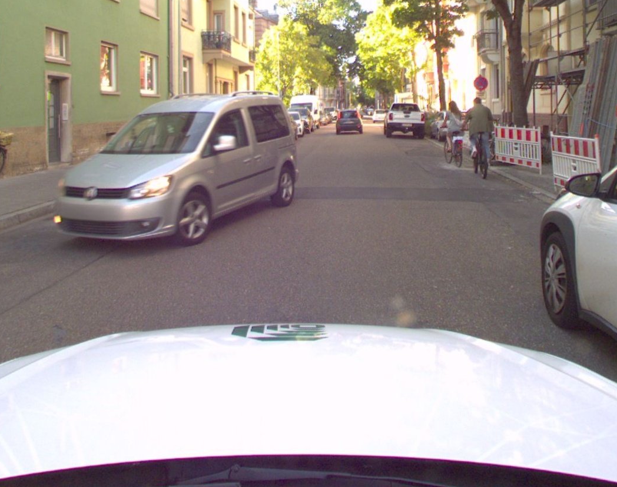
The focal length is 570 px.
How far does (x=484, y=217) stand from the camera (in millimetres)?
8384

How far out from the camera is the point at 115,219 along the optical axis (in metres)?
6.42

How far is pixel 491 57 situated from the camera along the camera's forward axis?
95.3ft

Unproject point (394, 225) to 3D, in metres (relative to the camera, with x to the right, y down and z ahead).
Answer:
(1.07, -0.26, 7.55)

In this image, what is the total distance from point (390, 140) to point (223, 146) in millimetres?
19917

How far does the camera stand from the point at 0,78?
38.1 ft

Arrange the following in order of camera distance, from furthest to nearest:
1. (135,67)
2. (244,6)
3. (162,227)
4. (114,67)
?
1. (244,6)
2. (135,67)
3. (114,67)
4. (162,227)

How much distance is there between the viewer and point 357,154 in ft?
61.4

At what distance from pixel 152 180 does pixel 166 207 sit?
331mm

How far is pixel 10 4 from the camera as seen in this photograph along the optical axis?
11.5 metres

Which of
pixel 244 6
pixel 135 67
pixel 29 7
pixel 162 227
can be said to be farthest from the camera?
pixel 244 6

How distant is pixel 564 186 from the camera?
3.63 m

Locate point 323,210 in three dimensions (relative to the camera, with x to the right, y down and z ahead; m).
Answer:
(0.20, -0.52, 8.76)

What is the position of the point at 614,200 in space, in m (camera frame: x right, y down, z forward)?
(1.80, -0.28, 3.55)

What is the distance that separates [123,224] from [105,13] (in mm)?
12554

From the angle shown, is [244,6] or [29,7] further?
[244,6]

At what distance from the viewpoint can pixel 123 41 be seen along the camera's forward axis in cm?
1757

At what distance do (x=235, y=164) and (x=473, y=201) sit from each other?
13.9 feet

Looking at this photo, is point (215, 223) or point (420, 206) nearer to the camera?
point (215, 223)

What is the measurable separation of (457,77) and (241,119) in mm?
38614

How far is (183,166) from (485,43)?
3003cm

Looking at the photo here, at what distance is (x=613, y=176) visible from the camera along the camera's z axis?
11.6ft

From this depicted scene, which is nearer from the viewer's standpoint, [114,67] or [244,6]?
[114,67]
